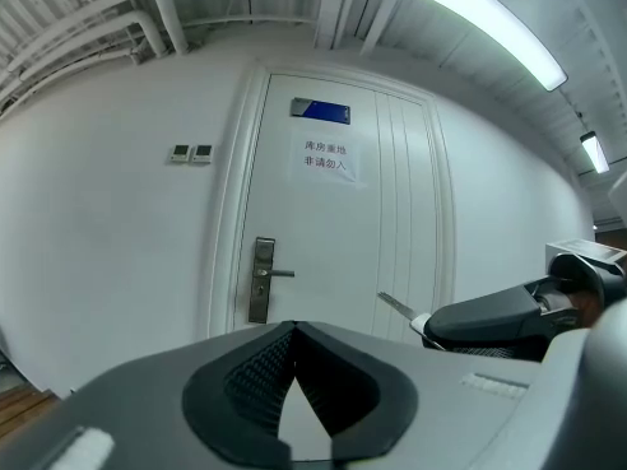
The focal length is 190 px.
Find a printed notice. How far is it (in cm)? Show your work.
Pixel: (321, 159)
Endpoints: (290, 155), (358, 161)
Span in the image = √((358 − 290)² + (161 − 155)²) = 68 px
True span ≈ 29.9 cm
Depth = focal length × true span / span in the image = 190 × 29.9 / 68 = 83.5 cm
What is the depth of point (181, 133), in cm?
76.1
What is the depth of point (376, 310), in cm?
72.7
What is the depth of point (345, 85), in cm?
87.1
